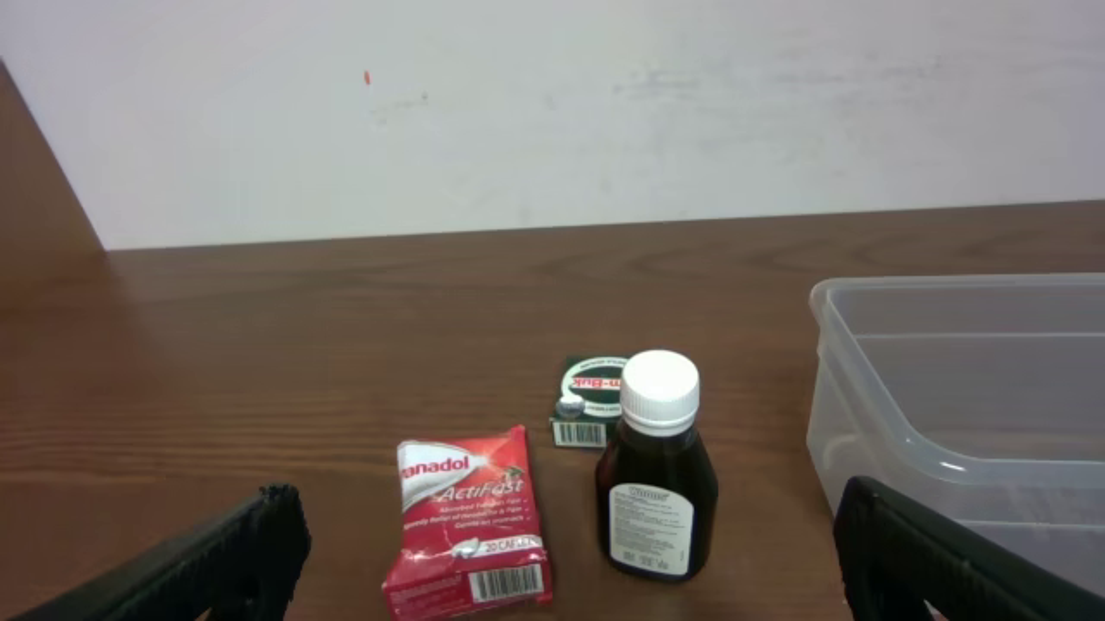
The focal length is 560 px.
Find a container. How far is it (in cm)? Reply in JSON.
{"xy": [960, 388], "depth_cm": 31.5}
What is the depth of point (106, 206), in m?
0.620
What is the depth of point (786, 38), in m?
0.517
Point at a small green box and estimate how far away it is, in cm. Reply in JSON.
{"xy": [584, 420], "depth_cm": 32.5}
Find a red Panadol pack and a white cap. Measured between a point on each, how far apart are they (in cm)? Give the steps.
Red Panadol pack: at (470, 566), depth: about 23.6 cm
White cap: at (658, 373), depth: about 21.4 cm
Offset across the image: about 11.3 cm
Depth offset = 23.6 - 21.4 = 2.2 cm
Straight-line distance = sqrt(offset across the image^2 + depth offset^2) = sqrt(11.3^2 + 2.2^2) = 11.5 cm
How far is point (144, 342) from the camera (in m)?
0.471
